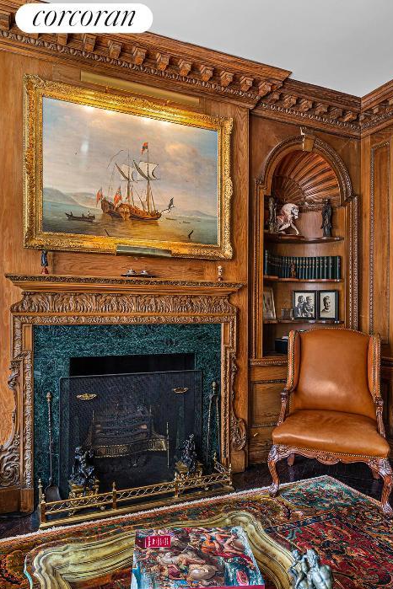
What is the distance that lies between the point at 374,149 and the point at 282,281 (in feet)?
4.92

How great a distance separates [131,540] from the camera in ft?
5.34

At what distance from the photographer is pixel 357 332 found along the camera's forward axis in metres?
3.27

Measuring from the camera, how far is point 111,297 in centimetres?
290

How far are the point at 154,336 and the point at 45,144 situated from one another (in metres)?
1.51

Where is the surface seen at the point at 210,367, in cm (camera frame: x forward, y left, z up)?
(323, -11, -57)

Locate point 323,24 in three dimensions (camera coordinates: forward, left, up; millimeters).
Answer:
(2805, -857, 1821)

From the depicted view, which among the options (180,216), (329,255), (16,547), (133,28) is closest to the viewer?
(133,28)

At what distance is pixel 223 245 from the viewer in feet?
10.8

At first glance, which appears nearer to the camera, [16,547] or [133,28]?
[133,28]

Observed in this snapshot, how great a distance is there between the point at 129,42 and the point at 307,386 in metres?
2.78

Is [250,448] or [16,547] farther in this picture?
[250,448]

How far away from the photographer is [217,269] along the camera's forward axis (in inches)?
130

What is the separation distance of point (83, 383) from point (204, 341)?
37.3 inches

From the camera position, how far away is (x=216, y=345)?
326 cm

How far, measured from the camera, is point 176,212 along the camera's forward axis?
317 cm

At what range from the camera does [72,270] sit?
286cm

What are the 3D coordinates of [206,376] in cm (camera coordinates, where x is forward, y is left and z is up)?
(321, -8, -63)

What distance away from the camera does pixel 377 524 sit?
94.9 inches

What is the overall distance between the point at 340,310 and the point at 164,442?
2061 mm

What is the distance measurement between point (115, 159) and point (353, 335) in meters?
2.24

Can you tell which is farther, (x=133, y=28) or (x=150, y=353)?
(x=150, y=353)

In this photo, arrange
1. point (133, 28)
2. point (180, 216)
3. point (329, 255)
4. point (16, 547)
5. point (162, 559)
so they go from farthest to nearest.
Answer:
1. point (329, 255)
2. point (180, 216)
3. point (16, 547)
4. point (133, 28)
5. point (162, 559)
